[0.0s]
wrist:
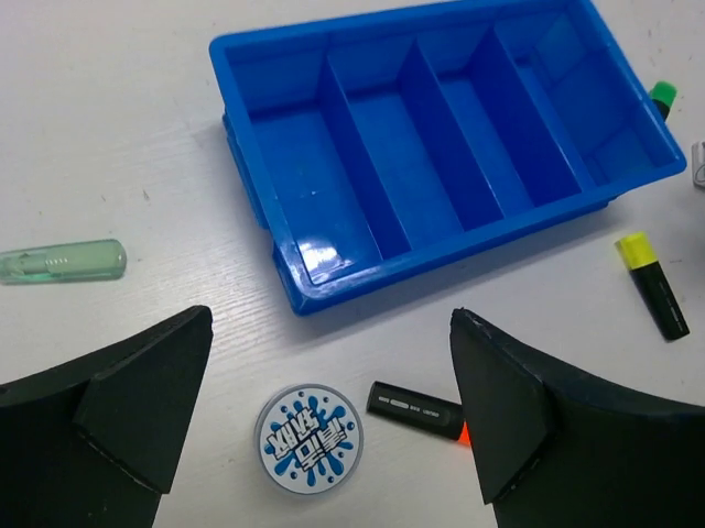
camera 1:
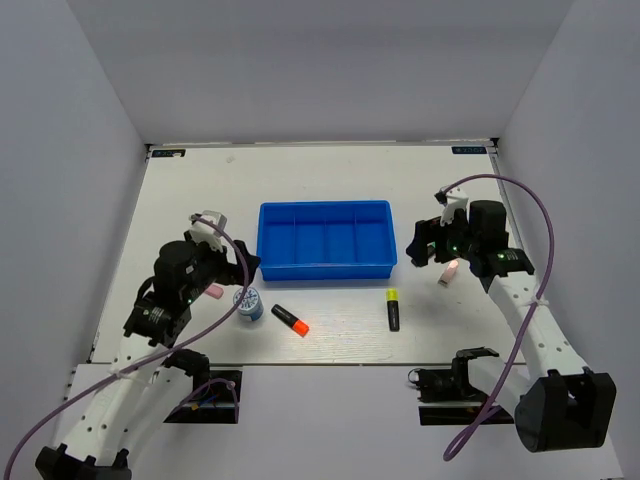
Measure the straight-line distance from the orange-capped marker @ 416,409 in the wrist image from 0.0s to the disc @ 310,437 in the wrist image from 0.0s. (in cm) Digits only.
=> 10.5
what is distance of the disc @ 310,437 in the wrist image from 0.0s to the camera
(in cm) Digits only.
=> 25.0
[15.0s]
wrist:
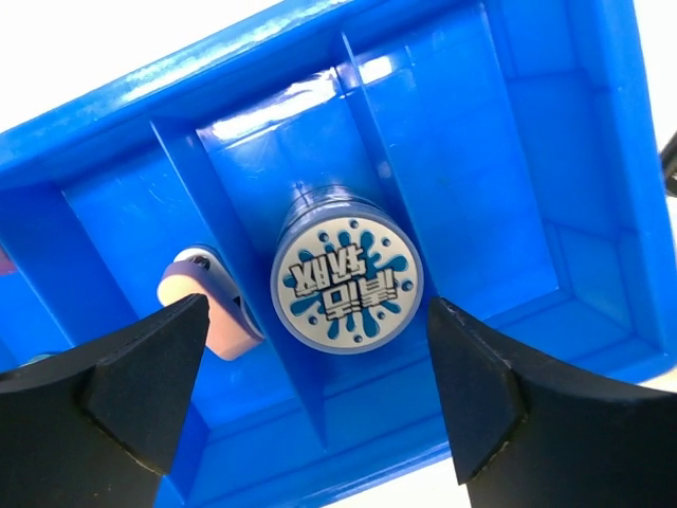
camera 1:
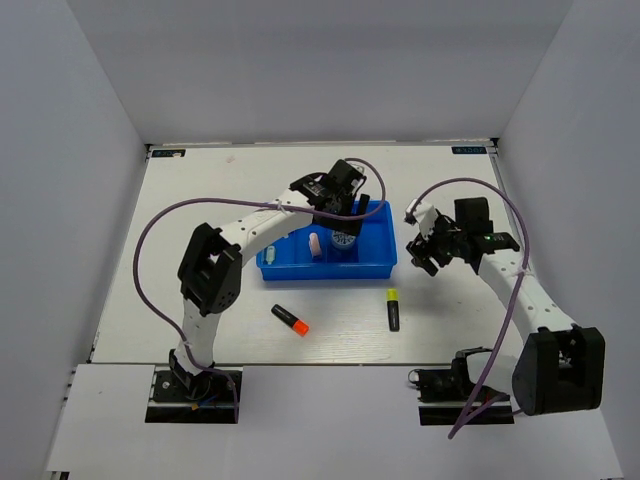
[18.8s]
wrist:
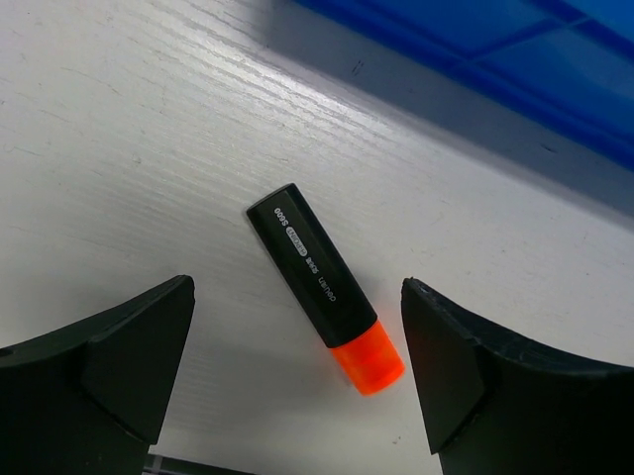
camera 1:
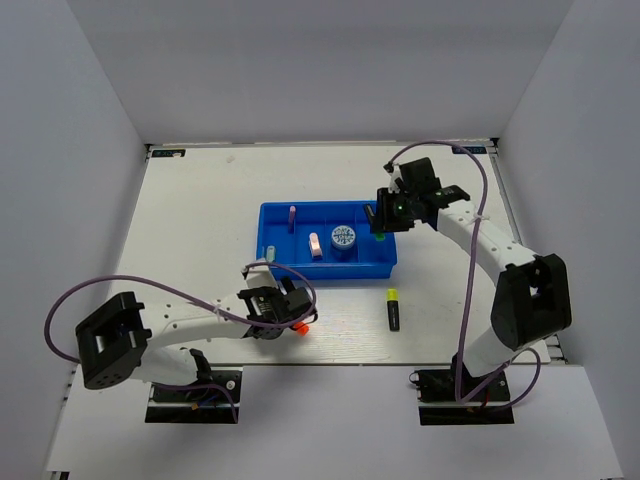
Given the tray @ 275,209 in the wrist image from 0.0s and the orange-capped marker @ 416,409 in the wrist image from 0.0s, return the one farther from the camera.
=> orange-capped marker
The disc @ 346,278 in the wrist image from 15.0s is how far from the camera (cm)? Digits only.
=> 17.2
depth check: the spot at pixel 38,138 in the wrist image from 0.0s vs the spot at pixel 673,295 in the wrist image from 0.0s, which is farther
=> spot at pixel 673,295 in the wrist image from 0.0s
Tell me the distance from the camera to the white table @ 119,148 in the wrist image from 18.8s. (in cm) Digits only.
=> 15.4
